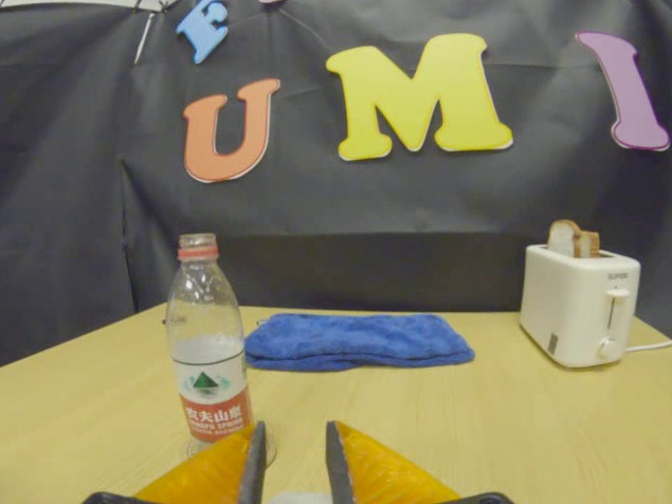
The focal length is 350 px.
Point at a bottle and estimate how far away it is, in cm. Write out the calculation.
Location: (205, 334)
Opposite edges: (170, 346), (243, 334)
Apparent size = sqrt((243 - 170)^2 + (346 - 334)^2) = 74 px
Physical size ≈ 5.6 cm
Distance from the camera = focal length * physical size / apparent size = 350 * 5.6 / 74 = 26.5 cm
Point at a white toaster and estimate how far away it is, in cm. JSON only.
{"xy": [577, 310], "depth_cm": 32.9}
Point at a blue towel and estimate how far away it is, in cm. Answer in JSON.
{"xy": [300, 342], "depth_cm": 53.5}
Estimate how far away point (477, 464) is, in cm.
24.6
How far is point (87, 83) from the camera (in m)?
0.748
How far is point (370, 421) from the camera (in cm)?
34.7
